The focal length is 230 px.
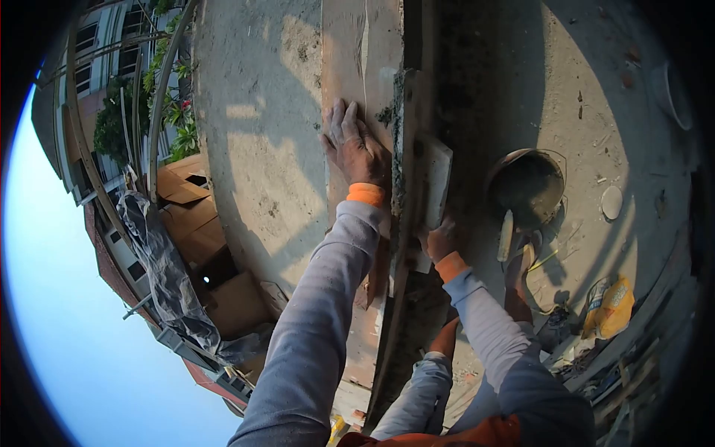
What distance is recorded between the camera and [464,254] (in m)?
0.79

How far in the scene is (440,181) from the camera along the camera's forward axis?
35.8cm

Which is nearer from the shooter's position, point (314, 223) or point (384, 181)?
point (384, 181)

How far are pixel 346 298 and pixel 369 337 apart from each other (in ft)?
1.42

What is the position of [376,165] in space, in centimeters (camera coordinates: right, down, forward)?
(2.7, -8.5, 32.2)

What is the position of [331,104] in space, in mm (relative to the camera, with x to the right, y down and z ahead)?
(-44, -200, 343)

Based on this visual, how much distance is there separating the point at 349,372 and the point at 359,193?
3.096 ft

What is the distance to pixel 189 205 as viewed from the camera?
55.18 inches

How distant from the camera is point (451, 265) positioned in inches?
15.75

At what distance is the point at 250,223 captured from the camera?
2.603ft

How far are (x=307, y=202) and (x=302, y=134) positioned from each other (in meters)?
0.18

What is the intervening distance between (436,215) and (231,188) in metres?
0.71

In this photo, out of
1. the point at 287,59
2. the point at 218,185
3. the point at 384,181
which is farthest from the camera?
the point at 218,185

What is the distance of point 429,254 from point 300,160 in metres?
0.38

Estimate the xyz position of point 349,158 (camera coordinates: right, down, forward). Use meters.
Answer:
(-0.012, -0.097, 0.325)

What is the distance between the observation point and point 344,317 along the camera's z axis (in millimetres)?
276

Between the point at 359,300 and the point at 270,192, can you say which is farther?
the point at 270,192

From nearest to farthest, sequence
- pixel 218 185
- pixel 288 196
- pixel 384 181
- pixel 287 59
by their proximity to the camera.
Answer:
1. pixel 384 181
2. pixel 287 59
3. pixel 288 196
4. pixel 218 185

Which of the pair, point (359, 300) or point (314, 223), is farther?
point (314, 223)

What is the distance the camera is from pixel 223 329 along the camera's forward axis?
868 mm

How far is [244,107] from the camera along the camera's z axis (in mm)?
540

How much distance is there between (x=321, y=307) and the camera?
0.851 feet

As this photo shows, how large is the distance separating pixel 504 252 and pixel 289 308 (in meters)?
0.54
